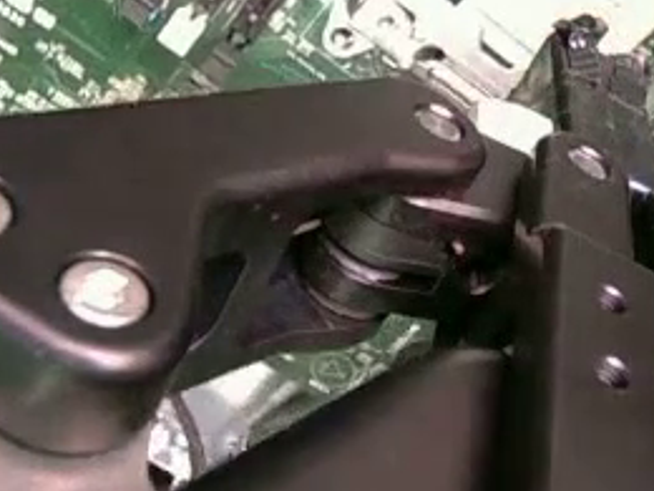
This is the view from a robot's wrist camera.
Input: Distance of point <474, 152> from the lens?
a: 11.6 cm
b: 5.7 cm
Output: a
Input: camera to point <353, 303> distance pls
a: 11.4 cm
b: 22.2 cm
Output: a
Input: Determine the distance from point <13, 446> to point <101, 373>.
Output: 0.9 cm.
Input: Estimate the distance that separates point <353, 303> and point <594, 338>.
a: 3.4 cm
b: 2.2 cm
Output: a
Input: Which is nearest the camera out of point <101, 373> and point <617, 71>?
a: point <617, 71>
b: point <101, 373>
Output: b
